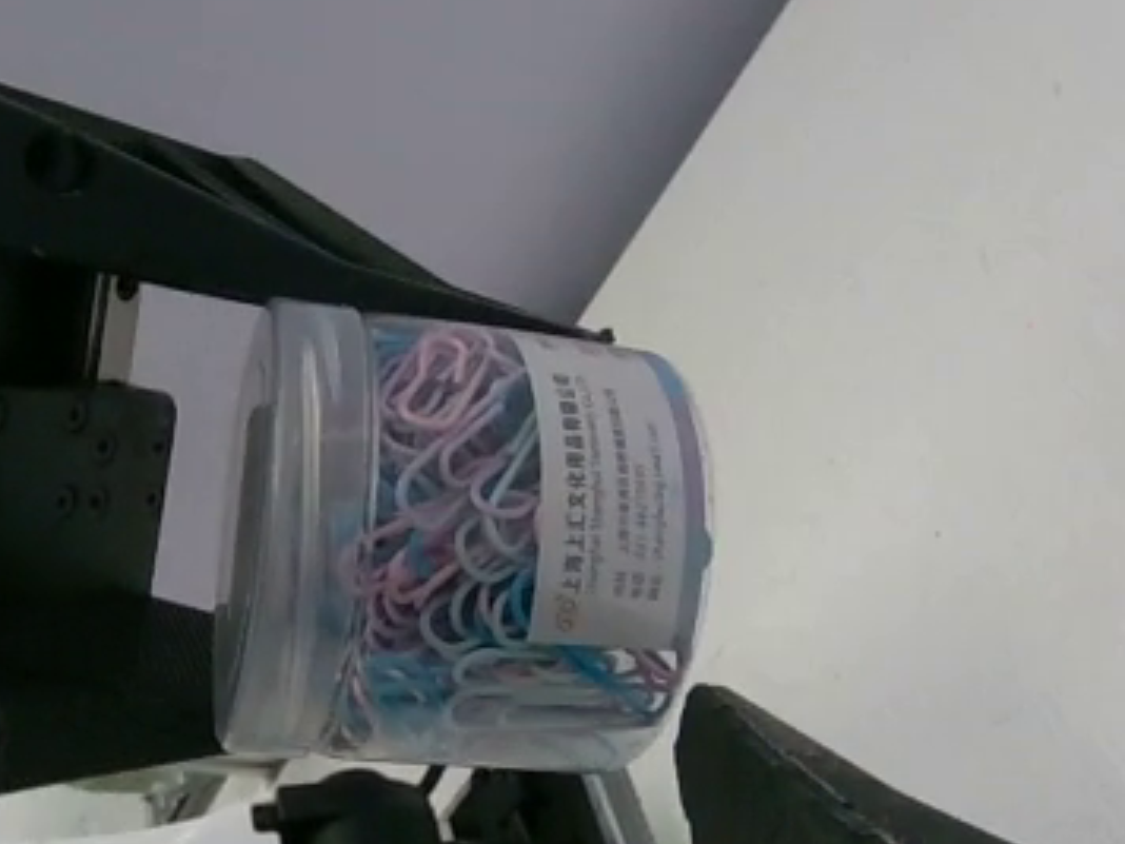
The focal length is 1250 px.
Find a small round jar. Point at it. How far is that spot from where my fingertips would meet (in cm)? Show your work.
Where the fingertips would meet: pixel (335, 705), depth ≈ 14.9 cm
Small round jar: pixel (462, 586), depth ≈ 14.2 cm
Forward = object depth - fingertip depth = 14.2 - 14.9 = -0.7 cm
Right of the fingertips ≈ 1.5 cm
Down from the fingertips ≈ -1.4 cm
Total distance = sqrt(forward^2 + right^2 + down^2) = sqrt((-0.7)^2 + 1.5^2 + (-1.4)^2) = 2.2 cm
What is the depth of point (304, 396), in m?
0.141
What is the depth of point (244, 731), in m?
0.146
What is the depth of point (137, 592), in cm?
21.0
